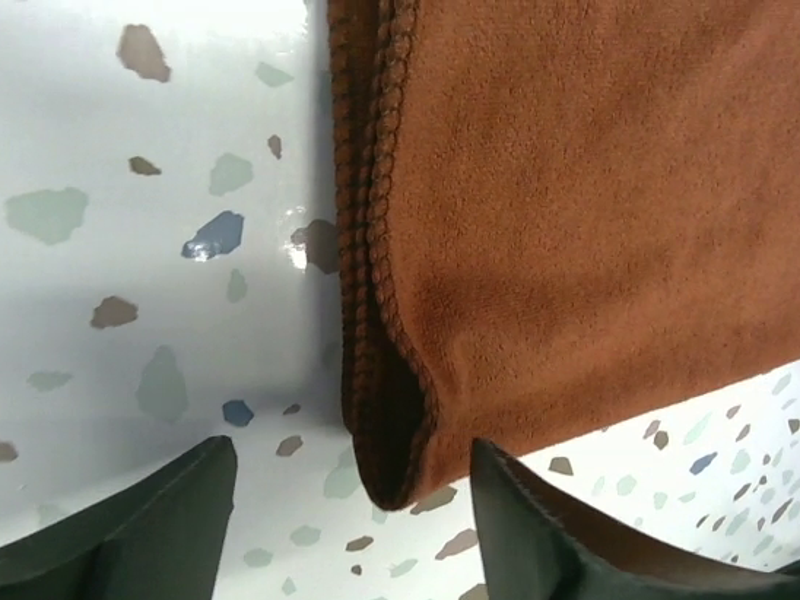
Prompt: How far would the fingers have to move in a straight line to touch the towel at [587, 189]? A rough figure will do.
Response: The towel is 101 mm away.

